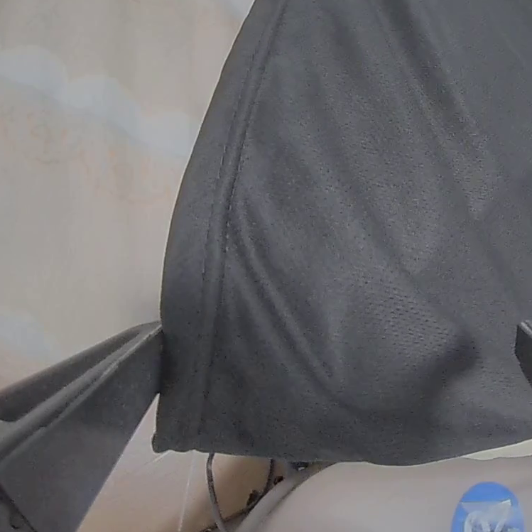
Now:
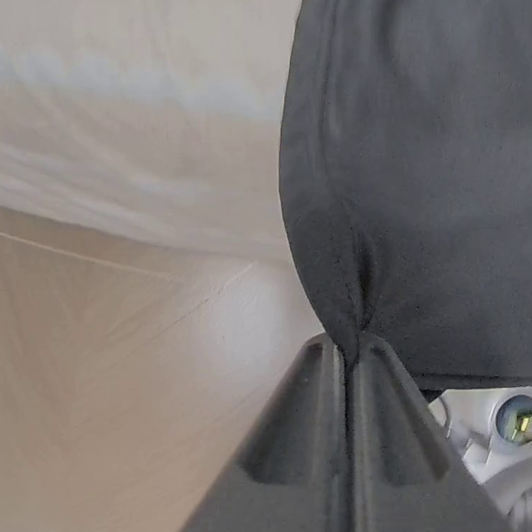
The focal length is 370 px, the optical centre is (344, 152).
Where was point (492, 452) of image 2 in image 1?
out of view
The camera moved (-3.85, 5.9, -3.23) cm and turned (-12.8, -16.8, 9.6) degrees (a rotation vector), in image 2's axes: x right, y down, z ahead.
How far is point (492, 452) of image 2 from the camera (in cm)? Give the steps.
In image 1: out of view, so can't triangulate
Depth by eye ≈ 22.8 cm
